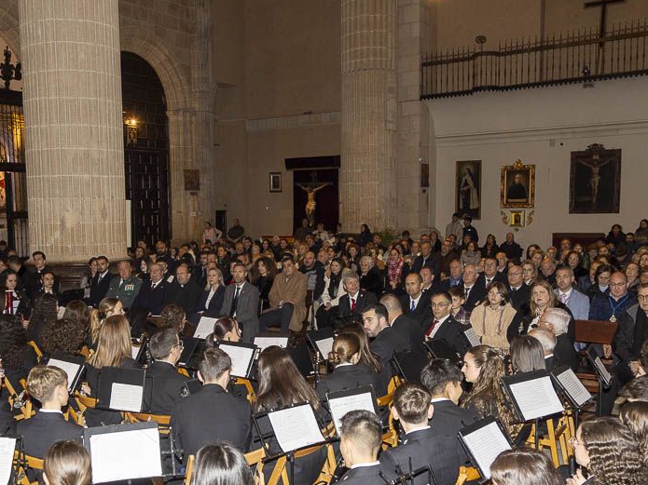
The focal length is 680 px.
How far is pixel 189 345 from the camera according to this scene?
6.49 meters

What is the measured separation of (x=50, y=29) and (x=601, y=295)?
27.7 ft

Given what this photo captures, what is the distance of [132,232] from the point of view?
20.7 meters

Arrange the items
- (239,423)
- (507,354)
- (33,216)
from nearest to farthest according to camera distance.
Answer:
(239,423), (507,354), (33,216)

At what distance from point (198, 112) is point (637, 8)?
41.8 feet

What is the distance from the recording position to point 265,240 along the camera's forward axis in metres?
16.9

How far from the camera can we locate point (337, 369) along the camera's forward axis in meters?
5.24

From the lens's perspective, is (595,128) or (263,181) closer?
(595,128)

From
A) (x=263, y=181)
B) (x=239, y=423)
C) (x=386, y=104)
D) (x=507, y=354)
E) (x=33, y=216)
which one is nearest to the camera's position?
(x=239, y=423)

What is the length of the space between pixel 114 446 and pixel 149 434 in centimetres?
19

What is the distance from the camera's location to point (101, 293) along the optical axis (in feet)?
33.4

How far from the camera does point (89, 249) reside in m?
10.2

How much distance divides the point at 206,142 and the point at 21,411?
1673cm

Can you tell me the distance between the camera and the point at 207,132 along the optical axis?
2221 cm

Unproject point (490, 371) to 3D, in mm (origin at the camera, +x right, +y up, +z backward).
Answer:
(1144, -900, -4798)

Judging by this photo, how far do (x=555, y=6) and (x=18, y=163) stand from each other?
50.7 ft

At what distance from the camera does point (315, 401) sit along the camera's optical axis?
188 inches

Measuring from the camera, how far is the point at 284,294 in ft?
34.9

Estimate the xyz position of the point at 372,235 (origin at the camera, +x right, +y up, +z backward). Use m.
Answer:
(1.20, 0.15, -17.50)

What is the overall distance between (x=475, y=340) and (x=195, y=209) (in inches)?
640

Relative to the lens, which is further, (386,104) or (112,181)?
(386,104)

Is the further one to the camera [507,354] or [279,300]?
[279,300]

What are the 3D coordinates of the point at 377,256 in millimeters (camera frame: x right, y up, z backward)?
(998, -279, -13243)
